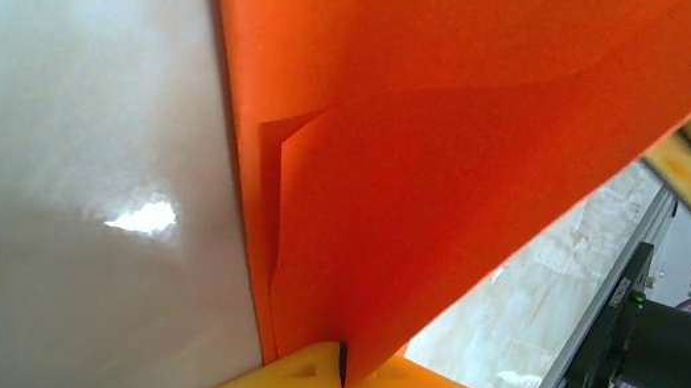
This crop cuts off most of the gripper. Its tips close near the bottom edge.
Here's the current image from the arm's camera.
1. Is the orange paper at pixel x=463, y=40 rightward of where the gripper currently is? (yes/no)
yes
